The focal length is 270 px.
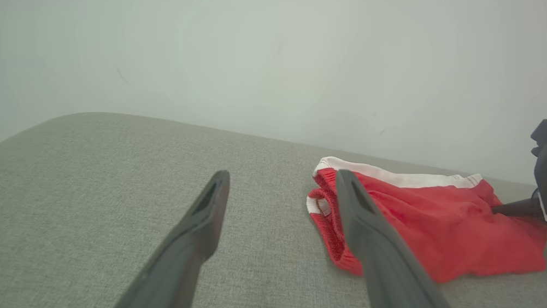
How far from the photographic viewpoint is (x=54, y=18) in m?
0.512

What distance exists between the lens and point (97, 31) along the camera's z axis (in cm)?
52.2

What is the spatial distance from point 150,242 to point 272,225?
10.7cm

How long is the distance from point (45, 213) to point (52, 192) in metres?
0.030

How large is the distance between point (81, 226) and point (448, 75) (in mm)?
655

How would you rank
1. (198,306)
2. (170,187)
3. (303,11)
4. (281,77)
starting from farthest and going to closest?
(281,77)
(303,11)
(170,187)
(198,306)

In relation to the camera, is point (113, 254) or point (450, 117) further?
point (450, 117)

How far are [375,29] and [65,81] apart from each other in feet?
2.097

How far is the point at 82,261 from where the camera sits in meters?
0.194

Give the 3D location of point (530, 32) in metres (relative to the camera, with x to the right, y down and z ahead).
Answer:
(0.502, -0.239, 0.497)

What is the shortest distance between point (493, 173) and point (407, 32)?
1.401 feet

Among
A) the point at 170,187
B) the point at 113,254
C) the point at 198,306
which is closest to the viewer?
the point at 198,306

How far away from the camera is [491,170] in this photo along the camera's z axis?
0.635 m

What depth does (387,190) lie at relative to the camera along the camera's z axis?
30.6cm

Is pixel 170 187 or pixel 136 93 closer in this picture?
pixel 170 187

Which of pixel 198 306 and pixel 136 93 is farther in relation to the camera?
pixel 136 93

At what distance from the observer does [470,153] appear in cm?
61.7

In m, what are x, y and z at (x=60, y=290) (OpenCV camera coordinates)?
(-0.146, 0.093, 0.174)

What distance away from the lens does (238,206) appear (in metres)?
0.266

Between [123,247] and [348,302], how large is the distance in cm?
18.3

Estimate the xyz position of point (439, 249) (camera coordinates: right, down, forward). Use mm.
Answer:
(159, 91, 242)

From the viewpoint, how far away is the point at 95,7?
1.653 ft

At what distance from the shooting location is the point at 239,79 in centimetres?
55.9
